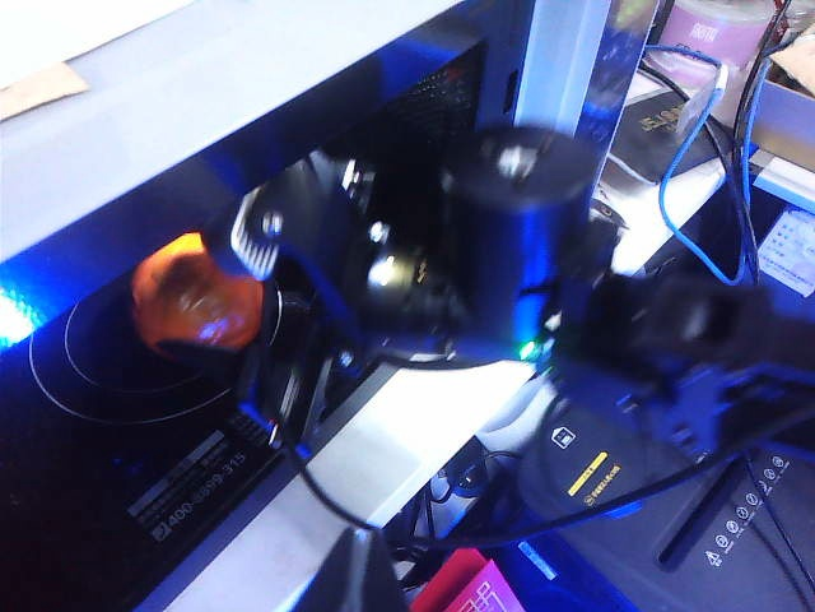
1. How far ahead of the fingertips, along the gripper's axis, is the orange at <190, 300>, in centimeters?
17.7 cm.
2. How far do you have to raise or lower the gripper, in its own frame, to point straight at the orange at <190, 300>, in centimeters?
Down 5.1 cm.
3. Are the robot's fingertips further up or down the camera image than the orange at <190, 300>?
Down.
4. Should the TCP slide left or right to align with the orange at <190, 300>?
Left.
